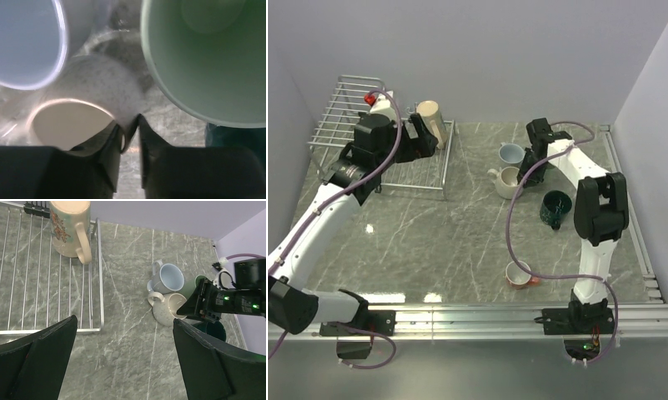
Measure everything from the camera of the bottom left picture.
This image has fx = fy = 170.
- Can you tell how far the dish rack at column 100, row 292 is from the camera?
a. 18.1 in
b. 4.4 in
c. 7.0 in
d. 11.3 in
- a.
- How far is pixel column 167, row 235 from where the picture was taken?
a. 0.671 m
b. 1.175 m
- a.
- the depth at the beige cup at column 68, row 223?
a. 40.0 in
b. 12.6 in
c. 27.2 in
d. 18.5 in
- b.
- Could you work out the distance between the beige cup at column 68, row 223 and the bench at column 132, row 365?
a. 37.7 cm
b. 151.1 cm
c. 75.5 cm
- a.
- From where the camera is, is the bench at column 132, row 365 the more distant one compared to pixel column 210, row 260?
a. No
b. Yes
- a.
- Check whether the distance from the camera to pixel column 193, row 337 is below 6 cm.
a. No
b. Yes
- a.
